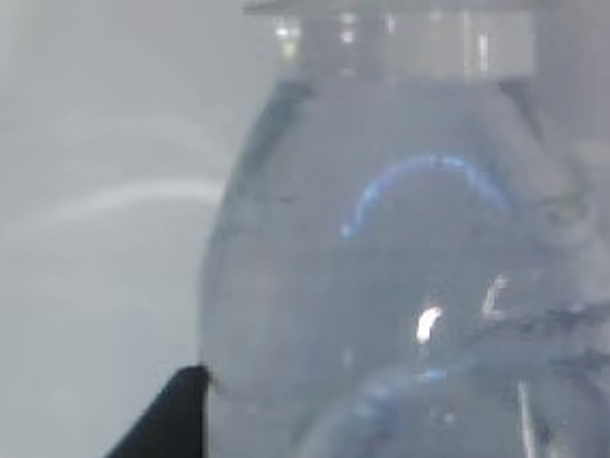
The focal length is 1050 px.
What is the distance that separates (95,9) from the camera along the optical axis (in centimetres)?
20.5

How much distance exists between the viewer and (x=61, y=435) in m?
0.202

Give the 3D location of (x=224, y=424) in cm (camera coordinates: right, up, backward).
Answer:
(-0.8, -1.9, -10.6)

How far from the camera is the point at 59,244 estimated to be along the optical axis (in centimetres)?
20.4

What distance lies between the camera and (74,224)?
0.204 meters

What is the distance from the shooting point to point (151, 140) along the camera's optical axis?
0.668ft

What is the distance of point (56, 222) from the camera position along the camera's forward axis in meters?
0.204

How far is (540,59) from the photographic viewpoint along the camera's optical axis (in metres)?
0.201

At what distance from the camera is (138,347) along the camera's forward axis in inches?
7.97

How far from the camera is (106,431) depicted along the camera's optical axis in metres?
0.202
